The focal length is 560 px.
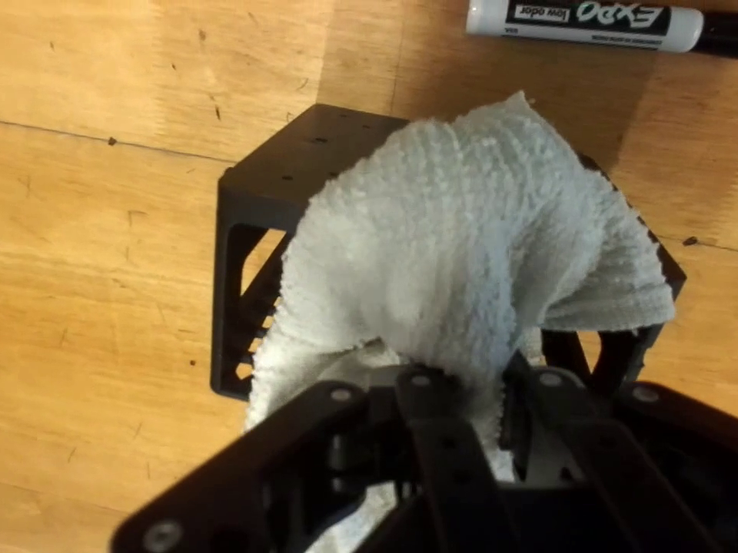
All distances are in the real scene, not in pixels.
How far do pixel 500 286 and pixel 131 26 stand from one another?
0.789ft

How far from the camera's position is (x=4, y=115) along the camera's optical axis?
30.8cm

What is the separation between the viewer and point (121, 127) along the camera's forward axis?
0.301 meters

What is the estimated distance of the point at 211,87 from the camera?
0.285 meters

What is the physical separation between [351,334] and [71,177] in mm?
250

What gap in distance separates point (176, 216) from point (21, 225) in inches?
4.06

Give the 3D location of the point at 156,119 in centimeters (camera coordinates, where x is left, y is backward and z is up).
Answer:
(11.3, -29.7, 8.4)

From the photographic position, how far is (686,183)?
0.274m

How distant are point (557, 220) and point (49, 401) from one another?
39.5cm

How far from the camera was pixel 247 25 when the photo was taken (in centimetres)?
26.9

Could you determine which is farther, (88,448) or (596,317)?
(88,448)

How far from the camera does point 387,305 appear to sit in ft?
0.465

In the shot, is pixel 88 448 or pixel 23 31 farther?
pixel 88 448

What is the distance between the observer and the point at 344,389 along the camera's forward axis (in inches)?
4.77

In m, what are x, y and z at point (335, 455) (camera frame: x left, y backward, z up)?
(0.007, -0.114, -0.037)

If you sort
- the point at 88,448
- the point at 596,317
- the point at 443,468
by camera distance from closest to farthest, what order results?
the point at 443,468 < the point at 596,317 < the point at 88,448

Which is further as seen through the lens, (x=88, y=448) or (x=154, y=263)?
(x=88, y=448)

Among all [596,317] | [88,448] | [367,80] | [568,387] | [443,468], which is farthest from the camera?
[88,448]

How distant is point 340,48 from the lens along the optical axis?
268 mm

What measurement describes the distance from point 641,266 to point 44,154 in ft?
1.019

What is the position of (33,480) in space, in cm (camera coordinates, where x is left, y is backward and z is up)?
(27.1, -44.6, -16.5)

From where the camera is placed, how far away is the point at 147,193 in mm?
317

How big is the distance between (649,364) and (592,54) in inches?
6.77
